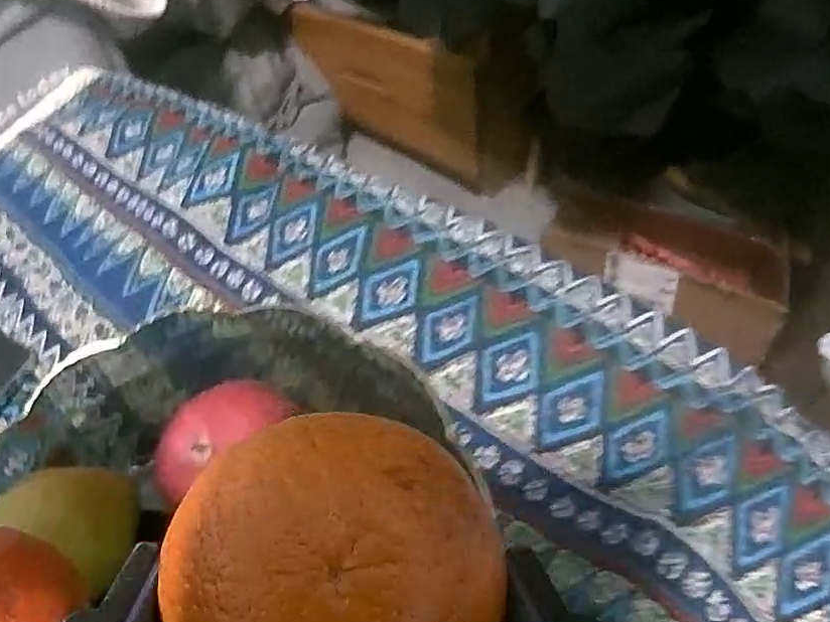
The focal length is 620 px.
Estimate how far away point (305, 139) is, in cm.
83.2
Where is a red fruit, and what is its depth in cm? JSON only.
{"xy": [221, 417], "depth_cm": 23.8}
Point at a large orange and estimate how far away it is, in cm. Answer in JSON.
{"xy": [333, 558], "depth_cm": 8.7}
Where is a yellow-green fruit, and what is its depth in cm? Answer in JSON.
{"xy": [87, 512], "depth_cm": 24.5}
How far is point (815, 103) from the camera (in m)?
0.317
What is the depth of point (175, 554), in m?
0.096
